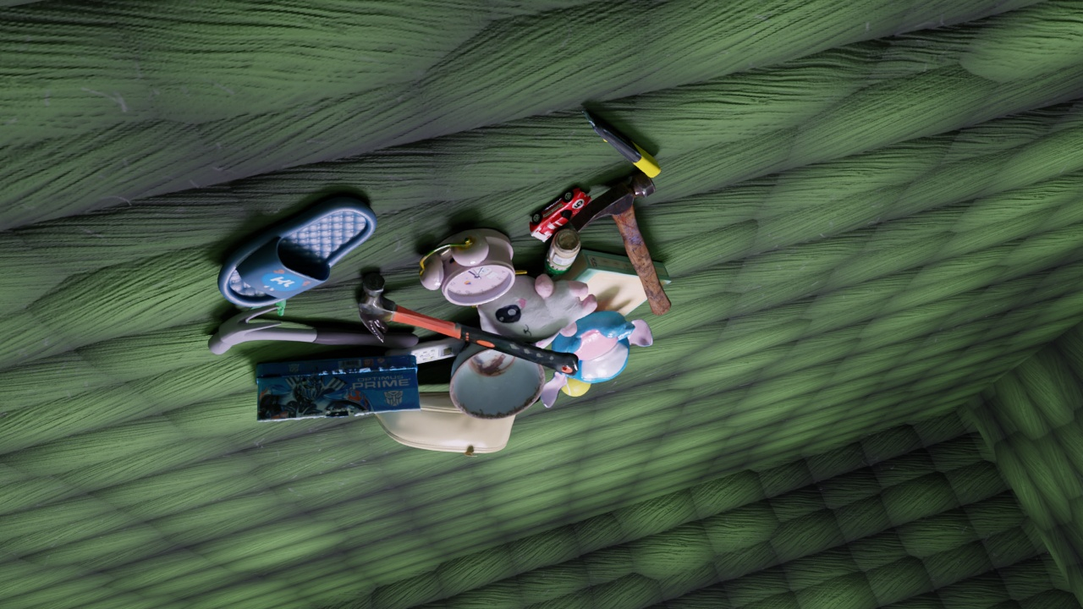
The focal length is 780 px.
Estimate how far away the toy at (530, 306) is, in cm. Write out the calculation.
Edge pixels: (477, 308), (597, 304)
Real span across the view: about 18.1 cm
Apparent span = sqrt((597 - 477)^2 + (308 - 304)^2) = 120 px
Depth = focal length * real span / apparent span = 780 * 18.1 / 120 = 117.7 cm
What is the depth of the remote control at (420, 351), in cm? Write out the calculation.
Edge pixels: (387, 355), (460, 340)
Real span across the view: about 12.6 cm
Apparent span = sqrt((460 - 387)^2 + (355 - 340)^2) = 75 px
Depth = focal length * real span / apparent span = 780 * 12.6 / 75 = 131.0 cm
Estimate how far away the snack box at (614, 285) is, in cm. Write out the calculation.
Edge pixels: (571, 267), (666, 284)
Real span across the view: about 15.9 cm
Apparent span = sqrt((666 - 571)^2 + (284 - 267)^2) = 97 px
Depth = focal length * real span / apparent span = 780 * 15.9 / 97 = 127.9 cm
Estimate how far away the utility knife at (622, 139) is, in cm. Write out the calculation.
Edge pixels: (583, 110), (659, 174)
Real span across the view: about 12.1 cm
Apparent span = sqrt((659 - 583)^2 + (174 - 110)^2) = 99 px
Depth = focal length * real span / apparent span = 780 * 12.1 / 99 = 95.3 cm
